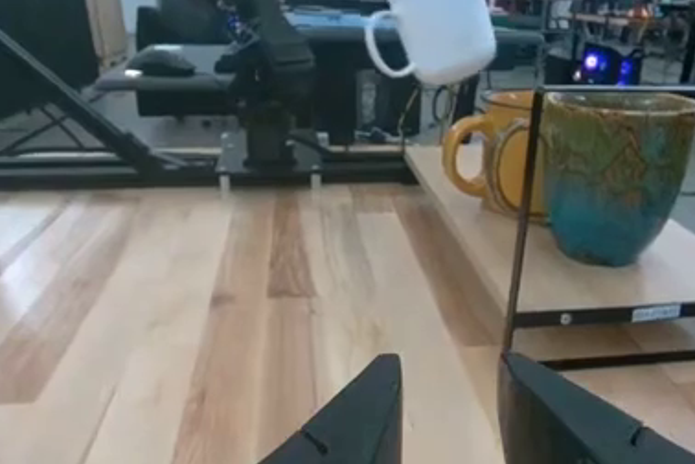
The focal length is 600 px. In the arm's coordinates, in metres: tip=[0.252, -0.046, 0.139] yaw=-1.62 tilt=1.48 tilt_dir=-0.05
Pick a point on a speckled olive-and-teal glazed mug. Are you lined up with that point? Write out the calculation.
Speckled olive-and-teal glazed mug: pixel (620, 137)
Where the gripper would land if it went straight down: below the picture
Offset right in the picture: about 0.136 m
Offset up in the picture: about 0.293 m
Picture right, in the arm's axes = (cos(yaw), sin(yaw)) = (cos(-1.62), sin(-1.62)) = (-0.049, -0.999)
Picture up, in the arm's axes = (-sin(yaw), cos(yaw)) = (0.999, -0.049)
Move = offset right * picture right + offset up * picture up = 0.136 * (-0.049, -0.999) + 0.293 * (0.999, -0.049) = (0.286, -0.150) m
New position = tip + move = (0.252, -0.046) + (0.286, -0.150) = (0.538, -0.196) m
Distance to move = sqrt(0.286^2 + (-0.150)^2) = 0.323 m
Lined up (within 0.02 m)? 0.323 >= 0.02, so no
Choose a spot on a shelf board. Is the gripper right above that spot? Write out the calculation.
Shelf board: pixel (681, 275)
Where the gripper would land if it went straight down: below the picture
Offset right in the picture: about 0.207 m
Offset up in the picture: about 0.299 m
Picture right, in the arm's axes = (cos(yaw), sin(yaw)) = (cos(-1.62), sin(-1.62)) = (-0.049, -0.999)
Picture up, in the arm's axes = (-sin(yaw), cos(yaw)) = (0.999, -0.049)
Move = offset right * picture right + offset up * picture up = 0.207 * (-0.049, -0.999) + 0.299 * (0.999, -0.049) = (0.289, -0.221) m
New position = tip + move = (0.252, -0.046) + (0.289, -0.221) = (0.541, -0.267) m
Distance to move = sqrt(0.289^2 + (-0.221)^2) = 0.364 m
Lined up (within 0.02 m)? 0.364 >= 0.02, so no
